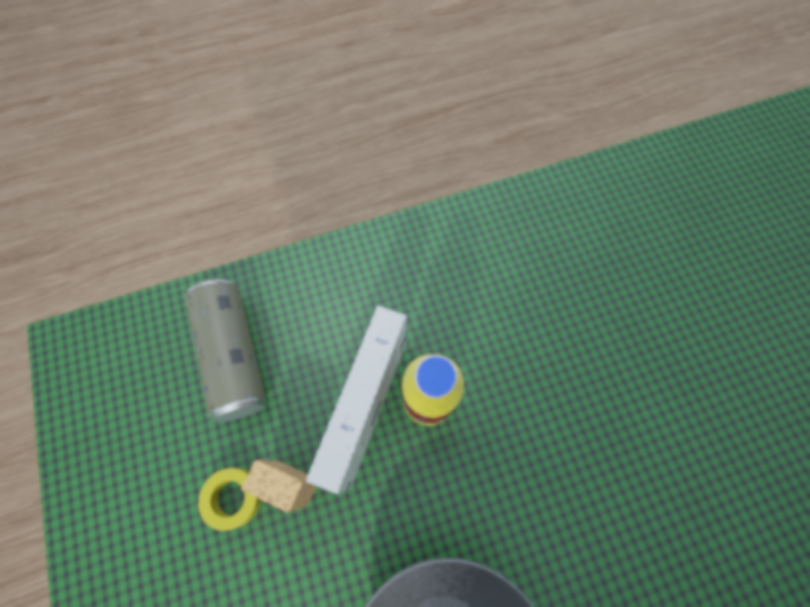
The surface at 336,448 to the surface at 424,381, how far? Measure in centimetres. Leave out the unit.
8.9

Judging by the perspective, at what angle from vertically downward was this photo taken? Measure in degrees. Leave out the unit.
20

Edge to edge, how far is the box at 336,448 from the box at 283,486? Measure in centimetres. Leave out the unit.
0.6

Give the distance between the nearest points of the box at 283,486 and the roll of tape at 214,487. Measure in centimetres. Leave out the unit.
0.6

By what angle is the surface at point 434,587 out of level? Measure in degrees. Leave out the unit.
42

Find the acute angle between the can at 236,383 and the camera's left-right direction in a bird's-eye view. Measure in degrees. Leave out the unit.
71

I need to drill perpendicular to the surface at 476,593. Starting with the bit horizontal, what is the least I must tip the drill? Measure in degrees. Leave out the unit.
46

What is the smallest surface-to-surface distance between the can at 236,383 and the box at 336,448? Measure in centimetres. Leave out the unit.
7.8

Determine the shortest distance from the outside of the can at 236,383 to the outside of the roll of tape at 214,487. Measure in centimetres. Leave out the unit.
4.5

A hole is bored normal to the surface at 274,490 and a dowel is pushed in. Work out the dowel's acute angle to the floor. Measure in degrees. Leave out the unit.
90

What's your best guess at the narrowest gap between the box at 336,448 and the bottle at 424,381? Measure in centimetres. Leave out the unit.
1.6

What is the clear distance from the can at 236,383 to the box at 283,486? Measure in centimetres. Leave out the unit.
5.2

